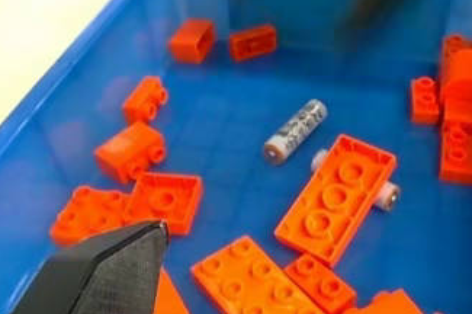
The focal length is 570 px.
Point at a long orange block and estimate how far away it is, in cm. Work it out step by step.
Location: (336, 196)
Opposite edges: (310, 180), (365, 216)
Apparent span = √((365 - 310)² + (216 - 180)²) = 66 px
Actual span ≈ 3.2 cm
Distance = focal length · actual span / apparent span = 570 · 3.2 / 66 = 27.6 cm
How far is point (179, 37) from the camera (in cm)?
36.6
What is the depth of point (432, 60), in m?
0.367
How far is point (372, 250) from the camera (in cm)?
26.6
